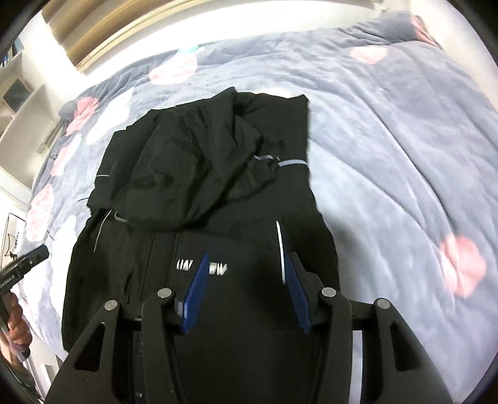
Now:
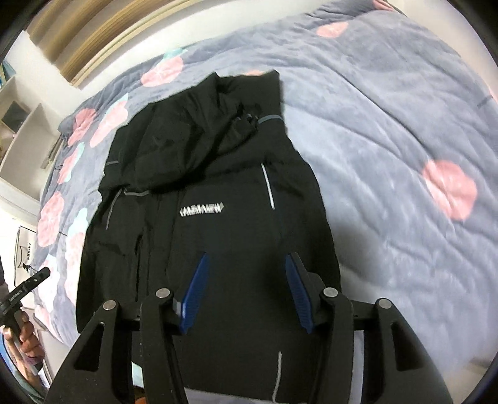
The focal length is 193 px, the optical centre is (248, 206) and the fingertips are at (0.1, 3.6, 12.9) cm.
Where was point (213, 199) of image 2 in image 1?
[217, 258]
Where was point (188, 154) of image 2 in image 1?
[190, 201]
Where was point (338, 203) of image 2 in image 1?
[353, 281]
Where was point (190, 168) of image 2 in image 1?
[190, 219]
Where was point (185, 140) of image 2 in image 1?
[189, 181]
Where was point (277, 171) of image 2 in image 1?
[294, 236]
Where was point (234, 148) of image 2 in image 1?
[247, 197]
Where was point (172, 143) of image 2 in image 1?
[172, 181]
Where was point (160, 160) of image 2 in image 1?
[155, 202]
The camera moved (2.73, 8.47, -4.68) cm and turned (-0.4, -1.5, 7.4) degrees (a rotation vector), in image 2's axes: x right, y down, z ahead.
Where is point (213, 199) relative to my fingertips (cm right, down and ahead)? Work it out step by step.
Match in image 1: (217, 258)
Lens distortion: small
Without the rotation = (217, 258) rotated by (0.4, 1.5, -7.4) degrees = (229, 260)
Parallax in y = 260 - 199 = 61 px
Pixels from centre = 260 - 206 = 54 px
Depth = (focal length * move down - pixels from centre * move ahead) / parallax = (193 * 8.47 - 54 * (-4.68)) / 61 = (1634.71 - (-252.72)) / 61 = 1887.43 / 61 = 30.9 cm
Right of the camera = (x - centre x) * depth / focal length = (213 - 248) * 30.9 / 193 = -5.6 cm
Down from the camera = (y - centre y) * depth / focal length = (199 - 206) * 30.9 / 193 = -1.1 cm
From the fingertips = (right, down, depth) - fingertips = (-5.6, -1.1, 30.9) - (0.1, 3.6, 12.9) = (-5.7, -4.7, 18.0) cm
Would closing now pinch that exact spot? no
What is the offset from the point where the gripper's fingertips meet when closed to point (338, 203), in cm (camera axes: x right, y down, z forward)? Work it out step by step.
Match in image 1: (353, 281)
Lens distortion: too large to triangulate
Estimated depth ≈ 26.2 cm
Right of the camera ≈ 13.3 cm
Down from the camera ≈ -0.5 cm
From the fingertips = (right, down, depth) - fingertips = (13.3, -0.5, 26.2) - (0.1, 3.6, 12.9) = (13.2, -4.1, 13.3) cm
Would closing now pinch that exact spot? no
